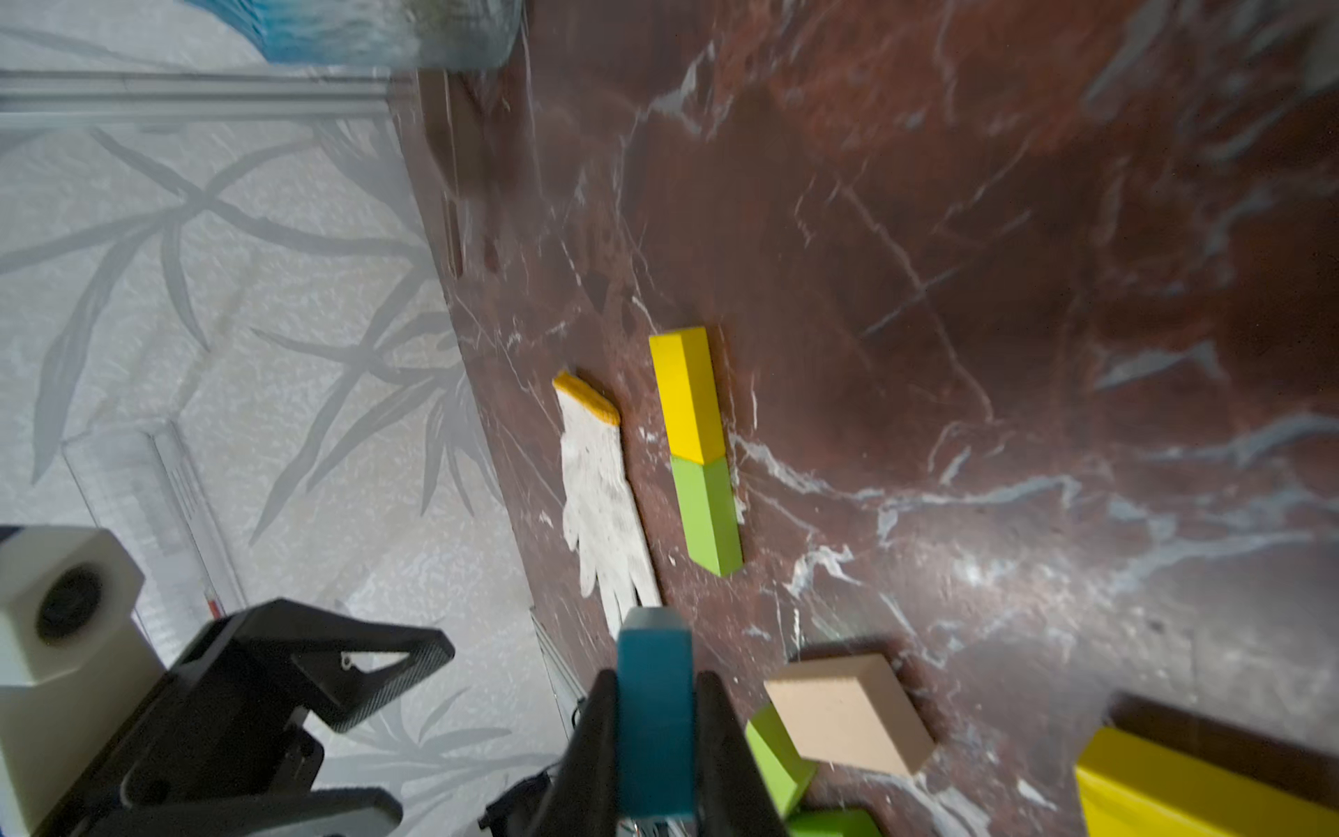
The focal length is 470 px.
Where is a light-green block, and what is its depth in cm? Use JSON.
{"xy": [704, 492], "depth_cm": 19.6}
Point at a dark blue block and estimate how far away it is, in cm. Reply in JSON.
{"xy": [653, 637], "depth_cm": 9.2}
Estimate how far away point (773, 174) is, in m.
0.138
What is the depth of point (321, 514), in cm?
63.3
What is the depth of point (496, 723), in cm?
79.8
